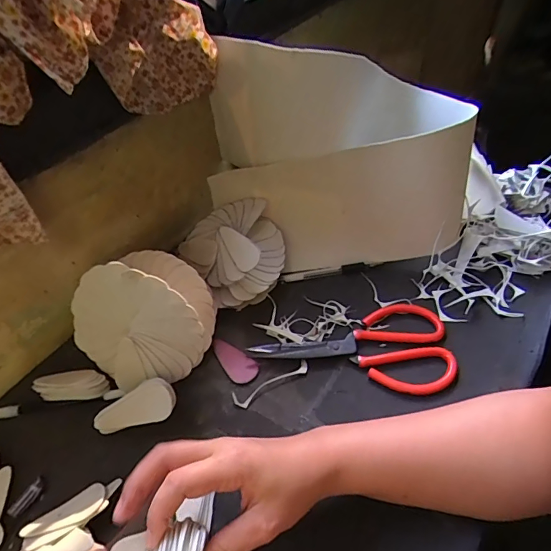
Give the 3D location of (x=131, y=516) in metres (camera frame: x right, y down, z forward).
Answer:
(-0.092, 0.153, 0.269)

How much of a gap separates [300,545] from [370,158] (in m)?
0.384

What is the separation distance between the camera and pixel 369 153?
1.563 ft

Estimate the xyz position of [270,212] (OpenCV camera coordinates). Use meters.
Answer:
(-0.006, -0.083, 0.563)

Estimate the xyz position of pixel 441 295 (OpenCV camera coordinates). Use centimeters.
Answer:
(19.2, 2.3, 48.8)

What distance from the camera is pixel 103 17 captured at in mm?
364

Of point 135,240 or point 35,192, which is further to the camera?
point 135,240

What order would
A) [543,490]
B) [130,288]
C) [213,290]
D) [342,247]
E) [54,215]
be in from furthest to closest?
[342,247] > [213,290] > [54,215] > [130,288] > [543,490]

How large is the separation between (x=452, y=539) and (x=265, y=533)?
15.3cm

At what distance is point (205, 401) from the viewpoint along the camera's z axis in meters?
0.434

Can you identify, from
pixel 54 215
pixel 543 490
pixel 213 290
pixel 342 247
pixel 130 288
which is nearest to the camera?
pixel 543 490

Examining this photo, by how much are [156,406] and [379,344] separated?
0.766 ft

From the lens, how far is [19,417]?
43.3 cm

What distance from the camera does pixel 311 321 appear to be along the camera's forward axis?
48.0 centimetres

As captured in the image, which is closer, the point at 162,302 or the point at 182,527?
the point at 182,527

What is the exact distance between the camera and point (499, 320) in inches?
17.89

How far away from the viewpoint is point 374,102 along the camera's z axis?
570 millimetres

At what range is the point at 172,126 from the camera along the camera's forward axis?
0.521 m

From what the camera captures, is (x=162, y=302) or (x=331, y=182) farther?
(x=331, y=182)

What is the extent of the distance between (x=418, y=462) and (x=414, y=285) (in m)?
0.235

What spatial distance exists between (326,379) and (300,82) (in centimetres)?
36.0

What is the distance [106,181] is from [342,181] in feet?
0.890

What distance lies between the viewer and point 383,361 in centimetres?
43.7
